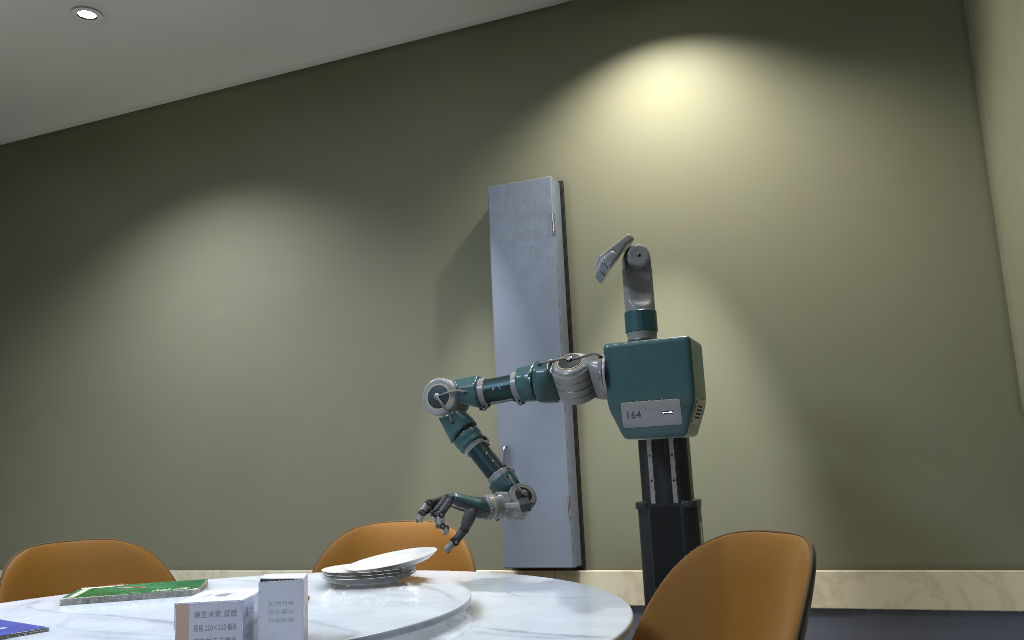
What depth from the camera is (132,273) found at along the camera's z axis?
3584 millimetres

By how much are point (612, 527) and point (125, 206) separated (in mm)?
2452

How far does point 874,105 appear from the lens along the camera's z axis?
2563mm

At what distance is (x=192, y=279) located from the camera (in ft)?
11.344

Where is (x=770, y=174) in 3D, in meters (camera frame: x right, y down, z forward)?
(0.795, -0.447, 2.650)

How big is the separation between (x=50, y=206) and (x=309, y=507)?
1.908 metres

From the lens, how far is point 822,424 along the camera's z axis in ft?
8.184

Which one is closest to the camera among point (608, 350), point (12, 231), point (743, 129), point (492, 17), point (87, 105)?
point (608, 350)

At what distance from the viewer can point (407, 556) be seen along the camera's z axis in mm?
1927

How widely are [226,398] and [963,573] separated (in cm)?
254.2

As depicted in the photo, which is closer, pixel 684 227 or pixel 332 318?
pixel 684 227

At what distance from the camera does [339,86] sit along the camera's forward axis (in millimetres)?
3316

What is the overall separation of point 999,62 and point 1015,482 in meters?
1.088

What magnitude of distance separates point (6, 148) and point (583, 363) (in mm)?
3319

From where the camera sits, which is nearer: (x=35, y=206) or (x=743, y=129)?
(x=743, y=129)

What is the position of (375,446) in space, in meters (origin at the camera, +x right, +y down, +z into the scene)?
(-0.481, 0.446, 3.038)

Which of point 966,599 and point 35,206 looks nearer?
point 966,599

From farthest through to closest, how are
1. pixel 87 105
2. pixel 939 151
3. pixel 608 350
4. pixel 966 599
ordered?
pixel 87 105 > pixel 939 151 > pixel 966 599 > pixel 608 350

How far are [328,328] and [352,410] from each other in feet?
1.061

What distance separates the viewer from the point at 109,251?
3.650 metres

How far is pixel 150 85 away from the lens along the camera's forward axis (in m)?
3.478

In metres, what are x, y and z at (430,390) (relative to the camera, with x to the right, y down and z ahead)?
(-0.201, 0.174, 2.126)

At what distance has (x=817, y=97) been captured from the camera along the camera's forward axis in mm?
2629
